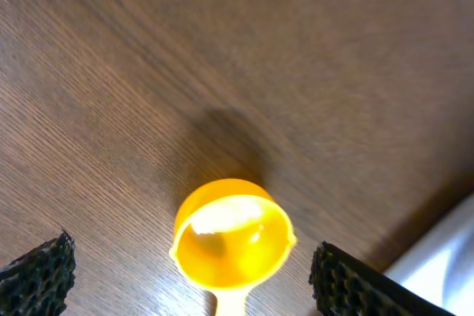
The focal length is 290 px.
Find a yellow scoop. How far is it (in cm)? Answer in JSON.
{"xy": [235, 239], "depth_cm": 18.8}
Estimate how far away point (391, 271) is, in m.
0.203
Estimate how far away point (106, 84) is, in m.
0.160
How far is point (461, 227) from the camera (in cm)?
18.9
